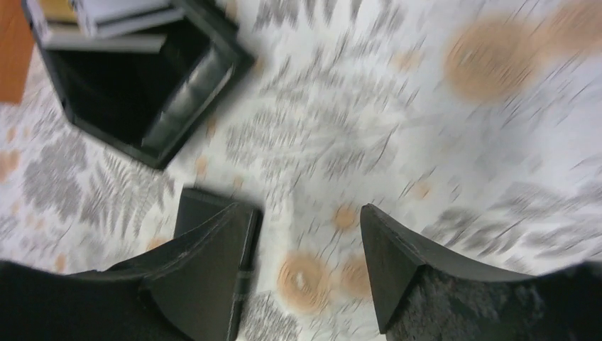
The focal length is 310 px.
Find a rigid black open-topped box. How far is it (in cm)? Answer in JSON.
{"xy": [138, 99], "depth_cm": 26.3}
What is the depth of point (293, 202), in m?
0.213
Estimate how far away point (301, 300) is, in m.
0.207
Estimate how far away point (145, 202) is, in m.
0.286
